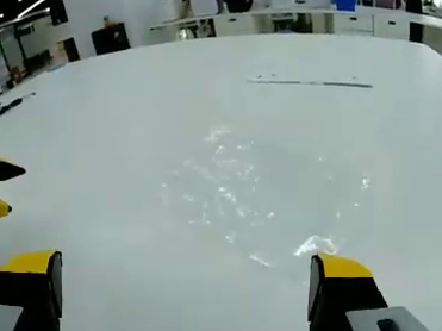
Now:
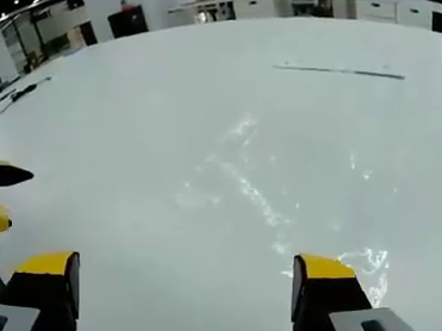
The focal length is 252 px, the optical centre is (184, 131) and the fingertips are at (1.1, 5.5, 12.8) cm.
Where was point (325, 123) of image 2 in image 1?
[301, 131]
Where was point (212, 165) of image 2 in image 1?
[194, 172]
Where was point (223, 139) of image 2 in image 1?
[203, 149]
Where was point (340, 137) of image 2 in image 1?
[315, 144]
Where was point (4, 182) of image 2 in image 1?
out of view
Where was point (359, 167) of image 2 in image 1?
[336, 173]
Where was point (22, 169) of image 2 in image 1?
[15, 165]
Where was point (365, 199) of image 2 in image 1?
[341, 201]
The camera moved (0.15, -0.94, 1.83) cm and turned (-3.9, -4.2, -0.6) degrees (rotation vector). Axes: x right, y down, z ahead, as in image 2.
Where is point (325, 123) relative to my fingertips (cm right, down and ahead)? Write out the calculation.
In image 1: (301, 131)
Lens distortion: too large to triangulate
Estimated depth ≈ 30.6 cm
Right of the camera ≈ 19.3 cm
Down from the camera ≈ -1.2 cm
Offset = (right, down, depth) − fingertips = (19.3, -1.2, 30.6) − (1.1, 5.5, 12.8) = (18.2, -6.7, 17.8) cm
If I closed now, would that point be between the fingertips? no
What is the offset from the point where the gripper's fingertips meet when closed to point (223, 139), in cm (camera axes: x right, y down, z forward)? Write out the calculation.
In image 1: (203, 149)
Lens distortion: small
Without the rotation = (203, 149) rotated by (3.9, 4.2, 0.6) degrees = (222, 132)
Shift in y = 132 − 139 = -7 px, too small to triangulate
Estimated depth ≈ 33.4 cm
Right of the camera = (x − centre x) × depth ÷ focal length = (223 − 184) × 33.4 ÷ 252 = 5.2 cm
Down from the camera = (y − centre y) × depth ÷ focal length = (139 − 131) × 33.4 ÷ 252 = 1.1 cm
Offset = (right, down, depth) − fingertips = (5.2, 1.1, 33.4) − (1.1, 5.5, 12.8) = (4.1, -4.4, 20.6) cm
If I closed now, would that point be between the fingertips? no
